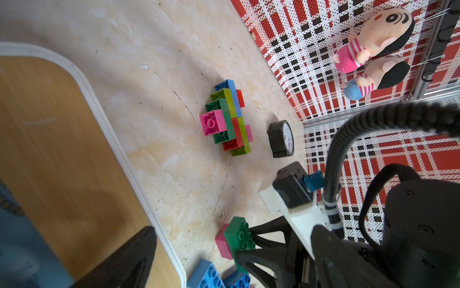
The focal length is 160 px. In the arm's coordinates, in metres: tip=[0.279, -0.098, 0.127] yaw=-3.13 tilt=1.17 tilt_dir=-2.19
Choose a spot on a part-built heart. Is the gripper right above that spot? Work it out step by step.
Part-built heart: pixel (228, 119)
Spot straight below the gripper: (136, 224)
Error right in the image ≈ 0.097 m
Error up in the image ≈ 0.140 m
Image right, in the arm's axes = (cos(yaw), sin(yaw)) = (cos(-3.13), sin(-3.13)) = (-1.000, -0.012)
Image up, in the arm's axes = (-sin(yaw), cos(yaw)) = (0.012, -1.000)
Move = error right × image right + error up × image up = 0.097 × (-1.000, -0.012) + 0.140 × (0.012, -1.000) = (-0.095, -0.141) m
Goal = tip + move = (0.279, -0.098) + (-0.095, -0.141) = (0.184, -0.239) m
Distance to move = √((-0.095)² + (-0.141)²) = 0.170 m
Lined up (within 0.02 m)? 0.170 ≥ 0.02, so no
